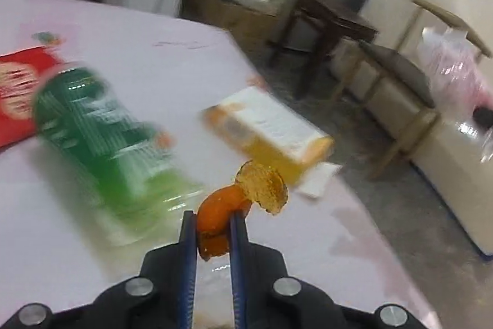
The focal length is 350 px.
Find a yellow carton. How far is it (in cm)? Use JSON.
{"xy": [270, 129], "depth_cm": 35.3}
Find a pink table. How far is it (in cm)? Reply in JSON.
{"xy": [0, 230], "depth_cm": 20.5}
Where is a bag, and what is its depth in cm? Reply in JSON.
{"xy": [456, 72], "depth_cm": 22.0}
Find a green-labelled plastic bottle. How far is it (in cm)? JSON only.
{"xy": [106, 138], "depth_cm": 22.8}
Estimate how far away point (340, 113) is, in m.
1.638
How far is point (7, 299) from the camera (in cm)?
17.2
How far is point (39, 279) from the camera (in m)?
0.192
